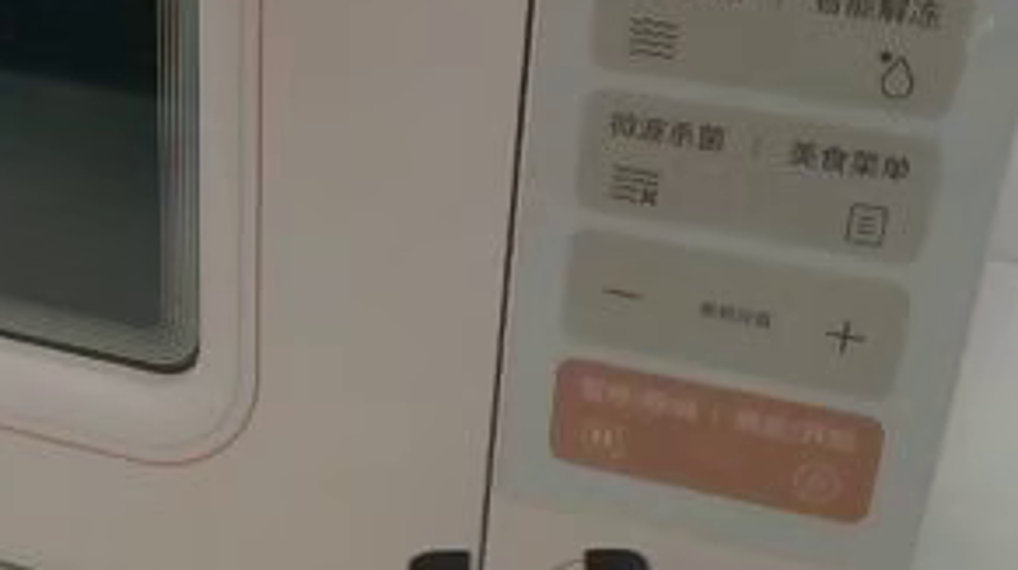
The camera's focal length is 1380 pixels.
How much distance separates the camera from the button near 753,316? 23.9 cm
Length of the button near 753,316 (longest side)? 5.7 cm
